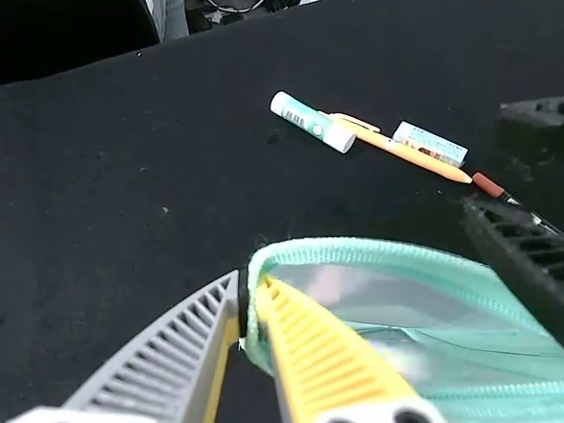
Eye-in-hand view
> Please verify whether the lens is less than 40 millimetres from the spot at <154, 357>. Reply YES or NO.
NO
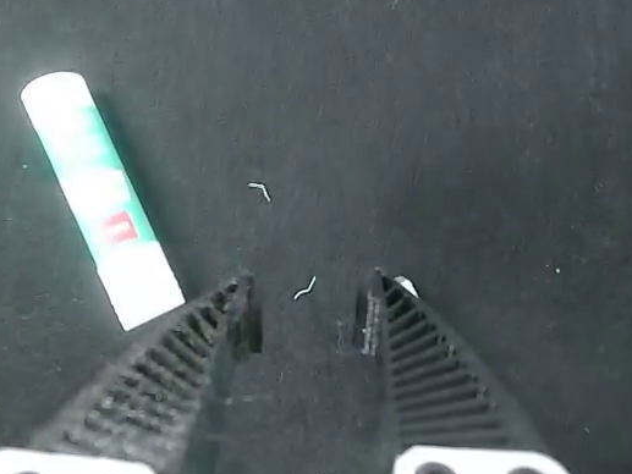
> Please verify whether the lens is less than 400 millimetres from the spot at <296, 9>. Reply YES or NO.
YES
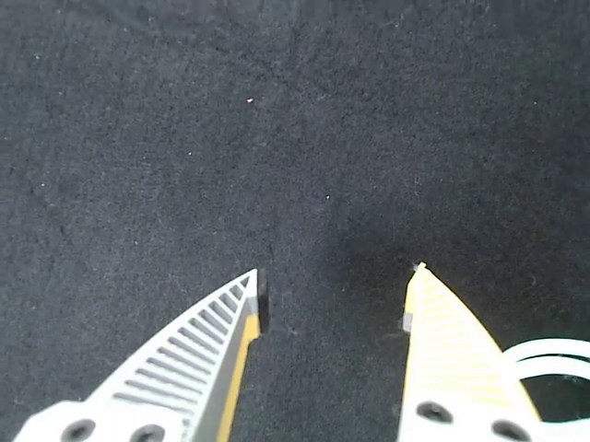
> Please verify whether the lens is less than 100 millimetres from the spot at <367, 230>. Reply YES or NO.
NO
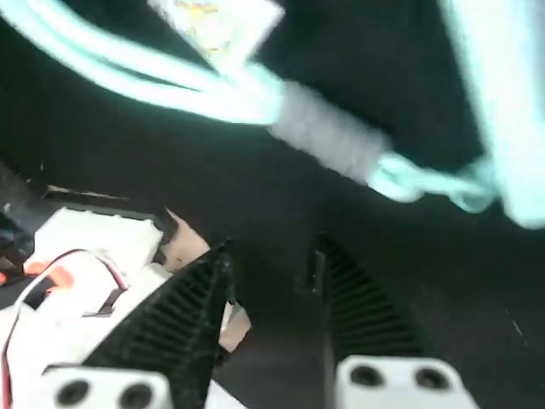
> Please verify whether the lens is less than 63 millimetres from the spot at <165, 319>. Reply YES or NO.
NO
